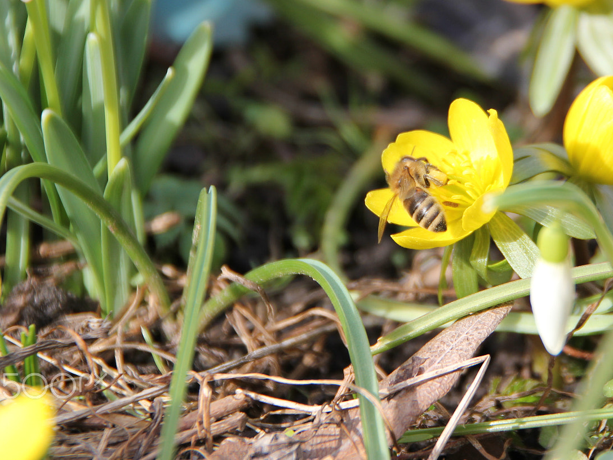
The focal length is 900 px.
the green grass blade located at [75, 206] width (real): 0.4 in
the snowdrop bud located at [552, 290] end-to-end length: 0.9 in
true width of the snowdrop bud located at [552, 290]: 0.3 in
the snowdrop bud located at [552, 290] observed depth: 6.6 in
